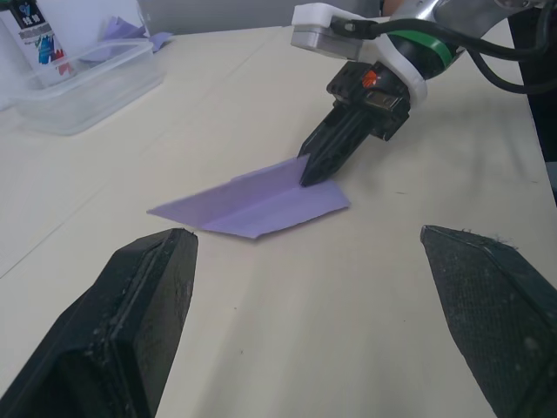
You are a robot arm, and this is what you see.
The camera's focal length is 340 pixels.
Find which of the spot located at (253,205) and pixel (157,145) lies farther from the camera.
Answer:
Pixel (157,145)
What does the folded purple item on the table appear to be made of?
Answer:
It appears to be made of paper.
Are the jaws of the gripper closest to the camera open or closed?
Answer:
Wide open
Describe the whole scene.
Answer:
Two dark gripper fingers frame a pale tabletop, where a second robot arm's black gripper touches a folded purple sheet. A clear plastic container sits at the upper left, with a printed white container and another purple piece near it.
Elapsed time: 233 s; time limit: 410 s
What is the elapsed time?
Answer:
The elapsed time is 233 s.
